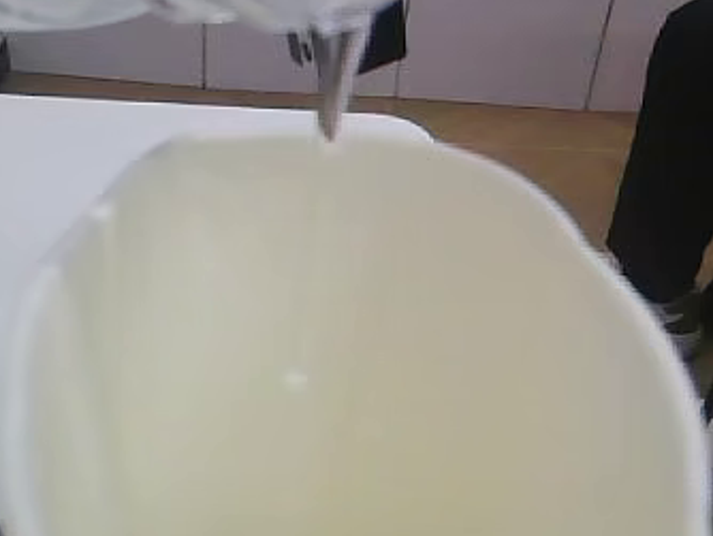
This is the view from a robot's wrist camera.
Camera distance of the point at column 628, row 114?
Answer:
212.2 centimetres
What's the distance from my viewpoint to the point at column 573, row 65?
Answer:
205.2 centimetres
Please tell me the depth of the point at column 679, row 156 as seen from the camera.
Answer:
124.5 centimetres
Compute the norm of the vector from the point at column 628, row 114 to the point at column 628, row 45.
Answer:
14.4 centimetres
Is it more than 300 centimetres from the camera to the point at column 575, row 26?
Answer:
no
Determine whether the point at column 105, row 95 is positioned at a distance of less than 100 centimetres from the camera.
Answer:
no
